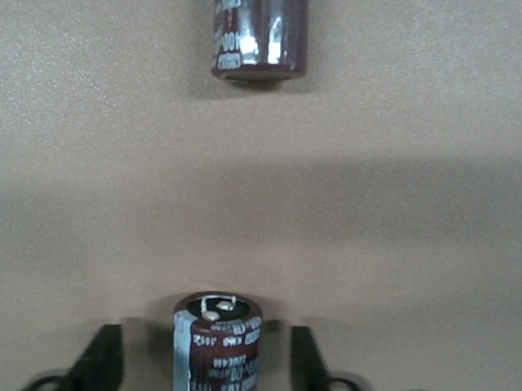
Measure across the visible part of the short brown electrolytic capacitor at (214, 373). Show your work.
Actual size ≈ 2.7 cm
Edge pixels: (173, 370), (256, 376)
Size in the image = √((256 − 173)² + (376 − 370)²) = 83 px
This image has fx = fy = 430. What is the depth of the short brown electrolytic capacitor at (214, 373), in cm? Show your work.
Distance from the camera = focal length × actual size ÷ size in the image = 430 × 2.7 ÷ 83 = 14.0 cm
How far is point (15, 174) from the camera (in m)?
0.150
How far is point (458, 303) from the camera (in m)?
0.160
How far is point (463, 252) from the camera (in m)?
0.157
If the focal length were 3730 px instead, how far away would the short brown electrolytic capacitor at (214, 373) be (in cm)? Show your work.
Distance from the camera = focal length × actual size ÷ size in the image = 3730 × 2.7 ÷ 83 = 121.3 cm
